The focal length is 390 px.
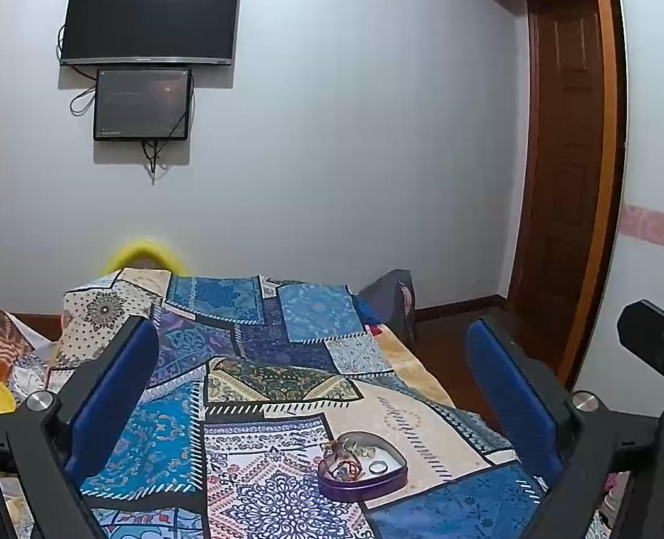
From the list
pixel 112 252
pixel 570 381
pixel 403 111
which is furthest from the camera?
pixel 403 111

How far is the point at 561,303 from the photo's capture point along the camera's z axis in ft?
6.29

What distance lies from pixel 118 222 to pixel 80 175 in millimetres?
259

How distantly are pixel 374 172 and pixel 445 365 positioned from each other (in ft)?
3.25

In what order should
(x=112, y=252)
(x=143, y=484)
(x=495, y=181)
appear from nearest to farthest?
(x=143, y=484) < (x=112, y=252) < (x=495, y=181)

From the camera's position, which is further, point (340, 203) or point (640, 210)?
point (340, 203)

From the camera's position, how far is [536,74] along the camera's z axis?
6.089ft

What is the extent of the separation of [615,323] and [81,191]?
2.08 meters

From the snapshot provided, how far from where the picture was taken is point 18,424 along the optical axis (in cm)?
6.0

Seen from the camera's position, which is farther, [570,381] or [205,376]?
[570,381]

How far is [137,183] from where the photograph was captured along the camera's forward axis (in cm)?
142.3

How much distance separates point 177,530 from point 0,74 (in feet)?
5.83

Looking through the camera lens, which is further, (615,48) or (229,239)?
(229,239)

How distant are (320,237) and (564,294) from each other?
139.1 cm

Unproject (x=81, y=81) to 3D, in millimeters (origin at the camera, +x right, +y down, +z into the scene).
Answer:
(-1018, -728, 1191)

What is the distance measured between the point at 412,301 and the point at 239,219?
857 mm

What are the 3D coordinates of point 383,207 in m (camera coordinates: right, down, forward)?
(0.252, -0.303, 1.877)

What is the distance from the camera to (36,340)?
819 mm

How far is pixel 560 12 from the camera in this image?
1.56m

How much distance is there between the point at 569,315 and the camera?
185.6cm

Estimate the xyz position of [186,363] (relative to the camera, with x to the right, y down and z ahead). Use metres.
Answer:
(-0.250, 0.171, 0.637)

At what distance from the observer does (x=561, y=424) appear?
0.07 meters

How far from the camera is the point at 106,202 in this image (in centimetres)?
139.4
